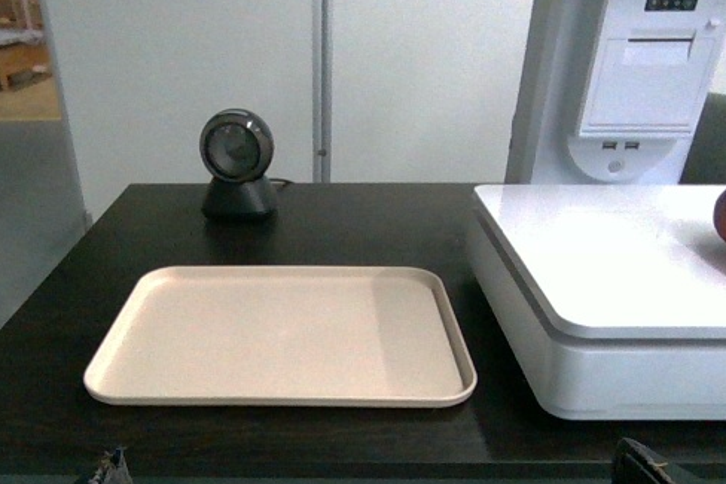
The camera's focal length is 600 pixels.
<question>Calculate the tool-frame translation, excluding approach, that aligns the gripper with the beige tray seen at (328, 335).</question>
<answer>Go 0.4 cm right and 20.5 cm down.</answer>
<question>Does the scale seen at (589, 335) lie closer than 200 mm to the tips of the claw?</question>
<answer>no</answer>
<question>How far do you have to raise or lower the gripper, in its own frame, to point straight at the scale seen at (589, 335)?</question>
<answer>It's 12.6 cm down in the gripper's frame.</answer>
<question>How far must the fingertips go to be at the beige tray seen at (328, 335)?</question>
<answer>It's 42.5 cm.</answer>
